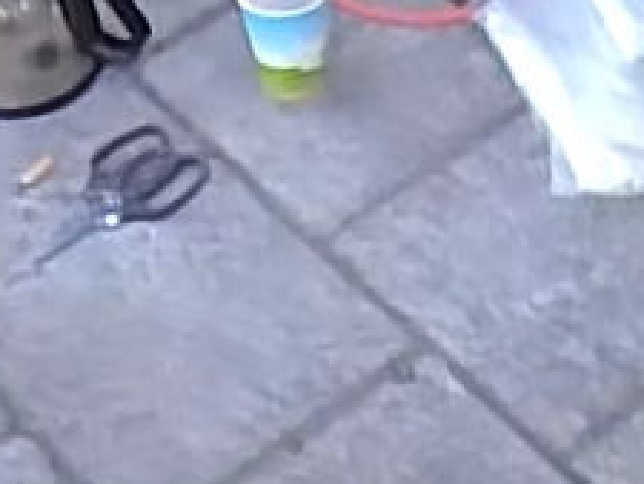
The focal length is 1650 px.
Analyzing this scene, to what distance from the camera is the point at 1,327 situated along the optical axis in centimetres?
116.8

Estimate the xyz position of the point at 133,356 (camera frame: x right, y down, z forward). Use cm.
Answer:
(-13.1, 7.9, 114.8)

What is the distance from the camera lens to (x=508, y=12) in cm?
128.8

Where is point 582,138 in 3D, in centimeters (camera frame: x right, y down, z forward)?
(19.3, -7.6, 122.6)

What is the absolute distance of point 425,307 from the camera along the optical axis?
1168 mm

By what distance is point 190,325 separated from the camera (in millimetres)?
1160

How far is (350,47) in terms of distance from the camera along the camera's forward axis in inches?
52.02

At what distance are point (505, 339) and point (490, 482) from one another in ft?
0.377

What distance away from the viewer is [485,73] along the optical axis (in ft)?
4.268

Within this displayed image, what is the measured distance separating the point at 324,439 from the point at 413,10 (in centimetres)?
40.5

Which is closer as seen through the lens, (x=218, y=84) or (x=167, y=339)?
(x=167, y=339)

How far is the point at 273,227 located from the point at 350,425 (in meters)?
0.181

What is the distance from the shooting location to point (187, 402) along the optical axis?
1121 millimetres

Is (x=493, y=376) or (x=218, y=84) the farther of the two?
(x=218, y=84)

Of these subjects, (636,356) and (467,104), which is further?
(467,104)

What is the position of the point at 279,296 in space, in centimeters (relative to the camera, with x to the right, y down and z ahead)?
(-3.1, 3.9, 118.0)

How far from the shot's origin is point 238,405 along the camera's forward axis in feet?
3.664

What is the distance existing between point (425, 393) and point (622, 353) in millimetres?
140

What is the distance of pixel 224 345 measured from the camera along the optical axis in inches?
45.31

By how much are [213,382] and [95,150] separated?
0.782ft

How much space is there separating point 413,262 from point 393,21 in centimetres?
24.0
